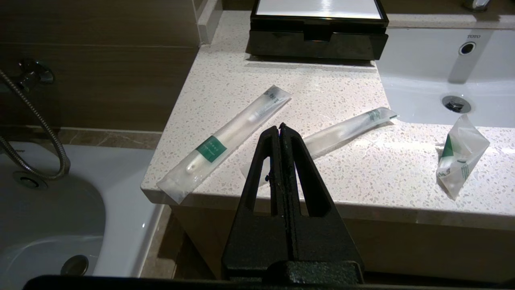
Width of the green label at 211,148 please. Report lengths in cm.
About 2.6 cm
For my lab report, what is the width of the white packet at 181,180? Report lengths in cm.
About 3.2 cm
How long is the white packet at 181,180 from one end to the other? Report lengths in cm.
About 20.9 cm
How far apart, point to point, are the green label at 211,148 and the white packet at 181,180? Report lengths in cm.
About 5.1 cm
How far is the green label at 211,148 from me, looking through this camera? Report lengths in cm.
About 31.7 cm
